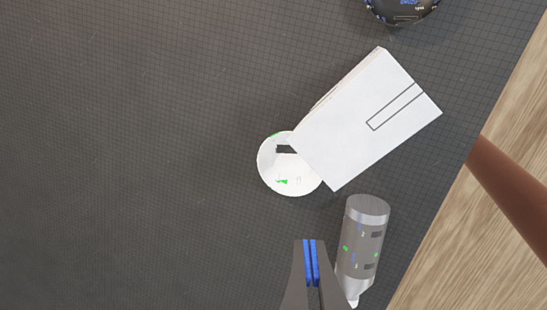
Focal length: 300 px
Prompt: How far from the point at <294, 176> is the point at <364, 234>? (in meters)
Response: 0.133 meters.

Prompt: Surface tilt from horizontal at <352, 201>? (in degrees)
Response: 90 deg.

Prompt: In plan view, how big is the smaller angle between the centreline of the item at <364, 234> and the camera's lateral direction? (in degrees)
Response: 86 deg.

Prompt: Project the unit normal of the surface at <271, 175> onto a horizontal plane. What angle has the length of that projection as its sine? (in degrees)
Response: 49 deg.

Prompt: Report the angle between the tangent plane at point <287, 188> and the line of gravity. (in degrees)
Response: 36 deg.

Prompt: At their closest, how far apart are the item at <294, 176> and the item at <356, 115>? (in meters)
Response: 0.034 meters.

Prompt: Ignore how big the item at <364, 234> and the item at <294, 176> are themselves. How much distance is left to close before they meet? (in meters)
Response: 0.045 meters.

